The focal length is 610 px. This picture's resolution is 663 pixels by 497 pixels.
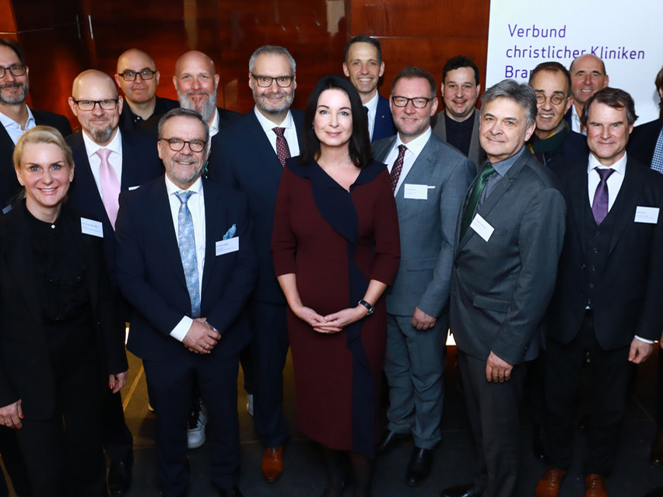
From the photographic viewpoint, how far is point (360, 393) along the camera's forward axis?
2733 mm

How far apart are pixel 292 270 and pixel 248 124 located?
2.88 feet

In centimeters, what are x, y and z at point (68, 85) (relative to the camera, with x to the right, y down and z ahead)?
(-215, -133, 504)

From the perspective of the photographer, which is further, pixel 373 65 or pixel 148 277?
pixel 373 65

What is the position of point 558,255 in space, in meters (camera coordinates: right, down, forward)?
(0.93, 0.03, 2.45)

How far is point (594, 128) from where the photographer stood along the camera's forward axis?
262cm

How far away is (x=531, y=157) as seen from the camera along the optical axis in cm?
255

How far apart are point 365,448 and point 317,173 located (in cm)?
127

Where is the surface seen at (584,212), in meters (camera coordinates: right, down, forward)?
(1.13, -0.16, 2.65)

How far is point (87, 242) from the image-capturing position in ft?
8.43

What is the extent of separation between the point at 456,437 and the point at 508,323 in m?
1.30

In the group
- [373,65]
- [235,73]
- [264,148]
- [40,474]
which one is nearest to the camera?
[40,474]

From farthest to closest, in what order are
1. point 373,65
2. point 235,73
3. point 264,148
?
point 235,73 → point 373,65 → point 264,148

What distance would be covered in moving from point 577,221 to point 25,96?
3068 mm

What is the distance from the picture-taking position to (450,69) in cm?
375

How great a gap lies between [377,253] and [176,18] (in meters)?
3.35

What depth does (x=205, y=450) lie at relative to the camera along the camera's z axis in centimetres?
352

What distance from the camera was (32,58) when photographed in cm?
460

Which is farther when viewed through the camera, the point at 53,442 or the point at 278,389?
the point at 278,389

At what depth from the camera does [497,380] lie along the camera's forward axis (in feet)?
8.66

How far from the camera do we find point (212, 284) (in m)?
2.77

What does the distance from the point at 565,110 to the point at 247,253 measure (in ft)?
6.52

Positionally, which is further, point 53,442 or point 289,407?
point 289,407
